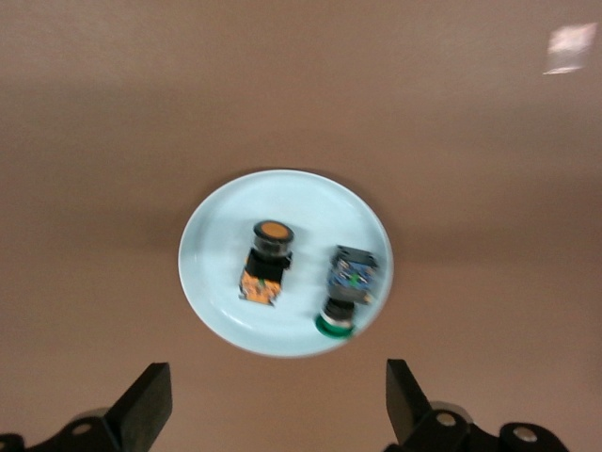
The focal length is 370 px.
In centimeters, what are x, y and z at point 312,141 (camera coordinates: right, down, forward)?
(0.7, -7.1, 29.3)

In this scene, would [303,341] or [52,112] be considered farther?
[303,341]

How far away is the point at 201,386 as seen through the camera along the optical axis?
39.7cm

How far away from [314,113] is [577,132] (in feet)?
0.694

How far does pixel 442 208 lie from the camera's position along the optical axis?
1.037 feet

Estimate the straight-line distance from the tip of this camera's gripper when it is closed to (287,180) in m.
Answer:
0.172

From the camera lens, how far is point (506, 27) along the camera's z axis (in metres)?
0.261

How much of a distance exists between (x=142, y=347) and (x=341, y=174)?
0.271m

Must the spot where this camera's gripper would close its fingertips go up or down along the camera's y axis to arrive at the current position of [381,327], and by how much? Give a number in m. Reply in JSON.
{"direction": "down", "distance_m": 0.035}

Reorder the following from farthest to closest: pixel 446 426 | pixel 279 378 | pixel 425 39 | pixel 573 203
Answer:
pixel 279 378 → pixel 573 203 → pixel 425 39 → pixel 446 426

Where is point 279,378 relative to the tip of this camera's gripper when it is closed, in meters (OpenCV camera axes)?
(-0.016, 0.098, 0.229)

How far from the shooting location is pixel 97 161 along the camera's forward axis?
11.75 inches

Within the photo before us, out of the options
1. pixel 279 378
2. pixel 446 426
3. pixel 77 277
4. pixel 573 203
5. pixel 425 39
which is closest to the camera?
pixel 446 426

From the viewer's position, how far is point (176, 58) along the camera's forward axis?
10.56 inches

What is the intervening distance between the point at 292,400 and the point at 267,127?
0.297 m

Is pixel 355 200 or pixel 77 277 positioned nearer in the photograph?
pixel 355 200

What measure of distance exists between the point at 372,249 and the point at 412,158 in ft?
0.276

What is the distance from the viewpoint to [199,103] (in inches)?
11.05

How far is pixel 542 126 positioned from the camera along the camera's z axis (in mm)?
288

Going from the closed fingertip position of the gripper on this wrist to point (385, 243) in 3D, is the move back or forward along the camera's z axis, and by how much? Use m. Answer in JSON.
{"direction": "forward", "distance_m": 0.146}

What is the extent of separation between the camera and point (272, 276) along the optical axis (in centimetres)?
30.7

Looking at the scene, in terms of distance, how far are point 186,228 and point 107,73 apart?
130 mm

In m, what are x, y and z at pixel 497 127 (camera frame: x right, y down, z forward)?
(0.154, -0.082, 0.289)

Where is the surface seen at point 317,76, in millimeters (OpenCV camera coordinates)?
(10, -115, 273)

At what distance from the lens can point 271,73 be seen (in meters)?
0.272

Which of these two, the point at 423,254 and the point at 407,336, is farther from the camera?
the point at 407,336

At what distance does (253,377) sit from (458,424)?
32.5cm
